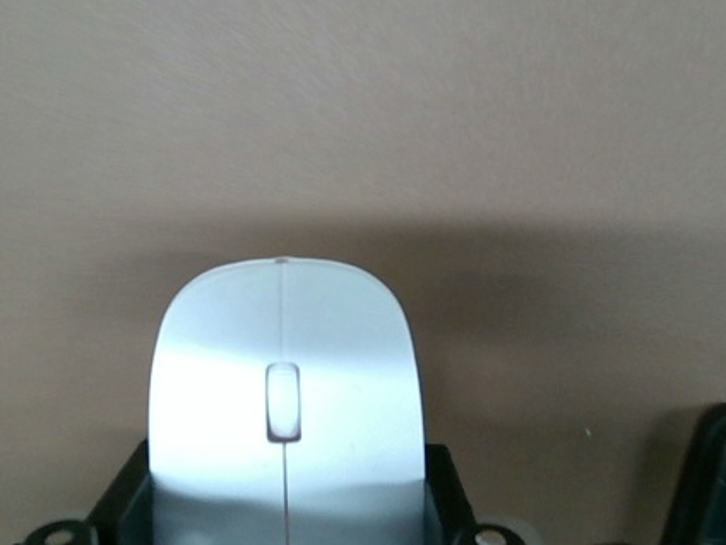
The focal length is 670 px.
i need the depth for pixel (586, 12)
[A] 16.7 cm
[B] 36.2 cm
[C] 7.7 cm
A
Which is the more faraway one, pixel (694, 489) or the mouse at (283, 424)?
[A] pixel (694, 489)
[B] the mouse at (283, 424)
A
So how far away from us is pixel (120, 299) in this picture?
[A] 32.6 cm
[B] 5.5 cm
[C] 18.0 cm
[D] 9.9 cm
C
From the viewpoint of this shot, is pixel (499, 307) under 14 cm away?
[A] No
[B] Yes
A
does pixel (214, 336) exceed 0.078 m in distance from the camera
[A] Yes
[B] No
A
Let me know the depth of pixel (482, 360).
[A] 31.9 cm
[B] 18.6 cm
B
